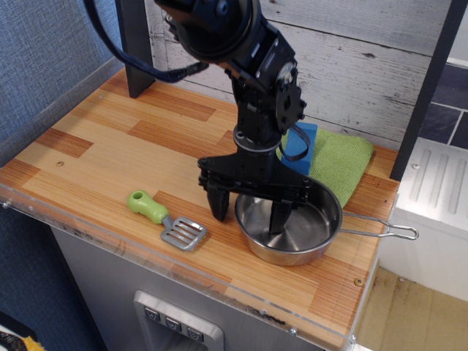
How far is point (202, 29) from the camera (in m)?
0.229
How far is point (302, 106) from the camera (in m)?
0.351
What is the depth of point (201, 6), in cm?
20.7
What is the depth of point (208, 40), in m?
0.238
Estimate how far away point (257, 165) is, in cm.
37.2
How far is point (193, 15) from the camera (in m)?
0.210
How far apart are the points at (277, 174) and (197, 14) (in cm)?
20.8
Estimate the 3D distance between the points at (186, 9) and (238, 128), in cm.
15.4
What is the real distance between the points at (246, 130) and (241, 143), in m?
0.011
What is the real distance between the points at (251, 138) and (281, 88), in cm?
6.1
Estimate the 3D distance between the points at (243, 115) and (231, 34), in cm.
11.5
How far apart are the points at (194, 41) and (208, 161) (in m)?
0.170
